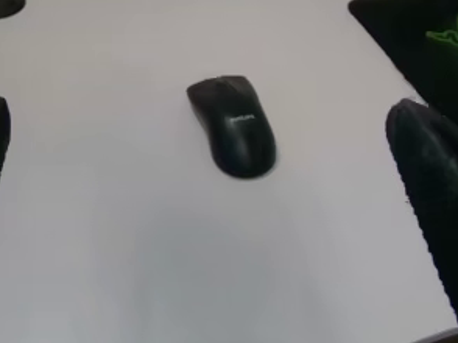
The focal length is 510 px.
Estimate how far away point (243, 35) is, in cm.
55.2
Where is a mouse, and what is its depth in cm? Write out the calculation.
Location: (223, 97)
Endpoints: (209, 137), (264, 114)
Span in the image = √((264 - 209)² + (137 - 114)²) = 60 px
Actual span ≈ 4.9 cm
Distance from the camera = focal length × actual span / span in the image = 510 × 4.9 / 60 = 41.6 cm
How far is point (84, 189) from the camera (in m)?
0.417
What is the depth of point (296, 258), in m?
0.364
